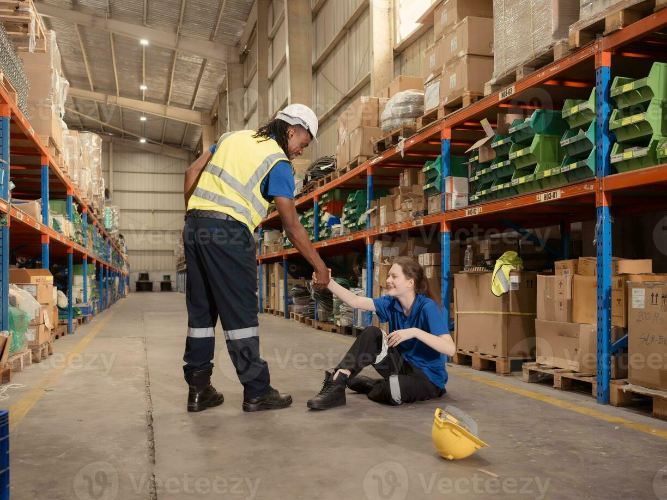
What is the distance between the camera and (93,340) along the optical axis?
27.5 ft

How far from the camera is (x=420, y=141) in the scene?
6.74 meters

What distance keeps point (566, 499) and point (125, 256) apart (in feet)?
95.5

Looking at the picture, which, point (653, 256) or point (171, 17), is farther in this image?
point (171, 17)

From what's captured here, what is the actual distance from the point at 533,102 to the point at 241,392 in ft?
12.7

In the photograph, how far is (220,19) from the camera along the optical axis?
20.4 metres

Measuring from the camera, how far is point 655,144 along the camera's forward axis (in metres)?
3.83

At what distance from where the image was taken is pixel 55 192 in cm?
1020

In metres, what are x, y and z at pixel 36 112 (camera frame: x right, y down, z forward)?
(-3.56, -1.65, 7.02)

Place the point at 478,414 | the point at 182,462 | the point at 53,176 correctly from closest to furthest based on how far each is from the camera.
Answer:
the point at 182,462, the point at 478,414, the point at 53,176

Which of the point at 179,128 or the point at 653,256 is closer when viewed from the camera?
the point at 653,256

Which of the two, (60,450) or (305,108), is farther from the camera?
(305,108)

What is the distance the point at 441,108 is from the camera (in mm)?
6300

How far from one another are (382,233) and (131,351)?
354 centimetres

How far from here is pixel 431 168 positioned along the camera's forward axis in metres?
6.76

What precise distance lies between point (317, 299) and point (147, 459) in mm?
7430

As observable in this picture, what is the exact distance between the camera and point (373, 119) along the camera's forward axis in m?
8.75

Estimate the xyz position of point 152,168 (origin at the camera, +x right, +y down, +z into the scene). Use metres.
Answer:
(-11.75, -5.28, 38.07)

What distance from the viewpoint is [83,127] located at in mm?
35666

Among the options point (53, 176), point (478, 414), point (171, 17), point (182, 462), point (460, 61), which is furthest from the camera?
point (171, 17)

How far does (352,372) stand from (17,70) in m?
4.57

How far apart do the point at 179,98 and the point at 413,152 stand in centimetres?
2271

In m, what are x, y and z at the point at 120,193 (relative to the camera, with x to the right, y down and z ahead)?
(-13.60, -3.59, 37.40)
